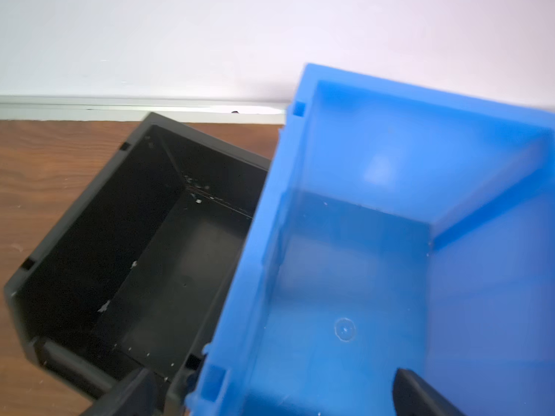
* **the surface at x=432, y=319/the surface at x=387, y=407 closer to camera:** the surface at x=387, y=407
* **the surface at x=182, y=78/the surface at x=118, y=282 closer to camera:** the surface at x=118, y=282
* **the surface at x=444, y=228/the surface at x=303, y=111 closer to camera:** the surface at x=303, y=111
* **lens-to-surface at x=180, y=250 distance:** 22.7 cm
